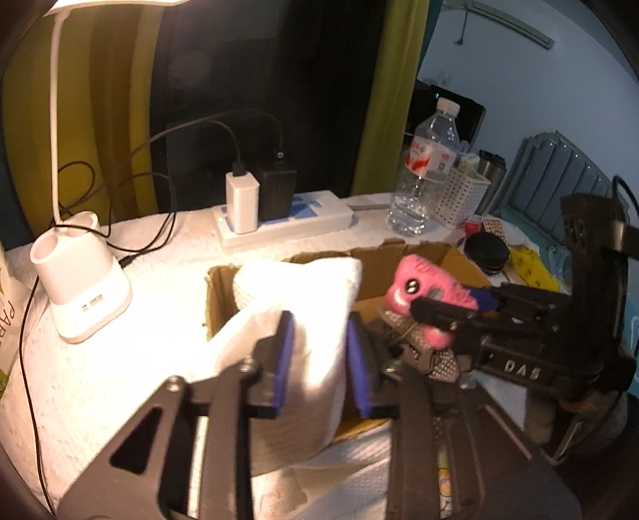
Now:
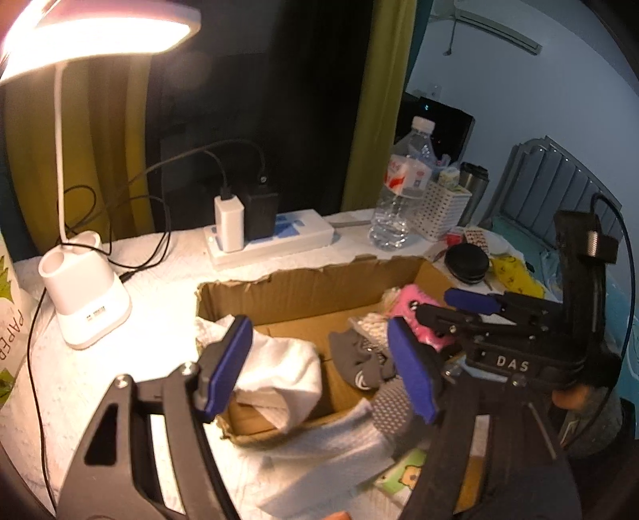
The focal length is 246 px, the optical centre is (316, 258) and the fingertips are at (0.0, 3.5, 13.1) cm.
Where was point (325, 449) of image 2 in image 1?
[357, 458]
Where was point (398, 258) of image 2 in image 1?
[426, 243]
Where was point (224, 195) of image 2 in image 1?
[236, 170]
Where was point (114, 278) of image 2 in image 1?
[113, 263]
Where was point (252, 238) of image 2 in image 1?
[266, 218]
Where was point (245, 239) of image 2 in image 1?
[259, 219]
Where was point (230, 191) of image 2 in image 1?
[243, 166]
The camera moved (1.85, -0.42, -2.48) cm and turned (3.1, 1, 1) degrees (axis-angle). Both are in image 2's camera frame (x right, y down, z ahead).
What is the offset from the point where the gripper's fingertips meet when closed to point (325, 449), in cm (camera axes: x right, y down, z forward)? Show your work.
Match in image 1: (357, 458)
Lens distortion: too large to triangulate
Estimated depth: about 12.1 cm
Right of the camera: about 0.5 cm
Down from the camera: about 12.1 cm
From the fingertips = (right, down, depth) - fingertips = (0.5, 12.1, 12.1) - (0.0, 3.5, 13.1) = (0.5, 8.6, -1.0) cm
Would the fingertips close on that exact spot? no
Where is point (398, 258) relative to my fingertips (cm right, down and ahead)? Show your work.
Match in image 1: (426, 243)
Lens distortion: too large to triangulate
Estimated depth: about 26.7 cm
Right of the camera: about 9.3 cm
Down from the camera: about 0.0 cm
From the fingertips = (right, down, depth) - fingertips = (9.3, 0.0, 26.7) - (0.0, 3.5, 13.1) = (9.3, -3.5, 13.6) cm
Would the fingertips close on that exact spot? no
